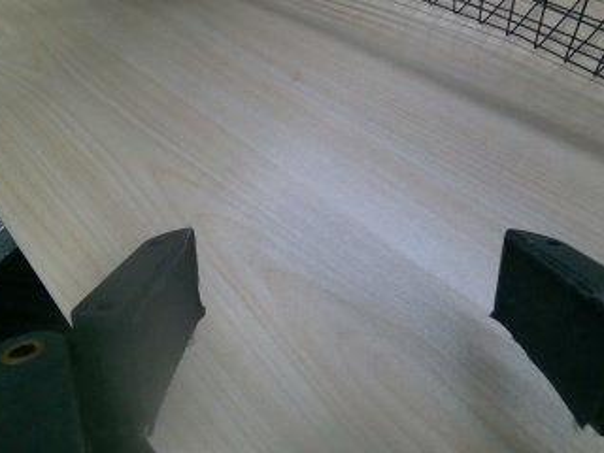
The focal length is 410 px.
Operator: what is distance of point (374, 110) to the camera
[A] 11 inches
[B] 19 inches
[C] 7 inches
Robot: [C] 7 inches
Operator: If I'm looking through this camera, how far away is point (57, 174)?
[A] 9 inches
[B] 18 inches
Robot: [A] 9 inches
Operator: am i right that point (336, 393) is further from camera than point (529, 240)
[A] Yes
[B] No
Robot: [A] Yes
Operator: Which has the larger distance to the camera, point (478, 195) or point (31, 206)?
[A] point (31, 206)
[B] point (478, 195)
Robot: [A] point (31, 206)
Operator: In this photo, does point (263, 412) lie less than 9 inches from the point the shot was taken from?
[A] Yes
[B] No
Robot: [A] Yes
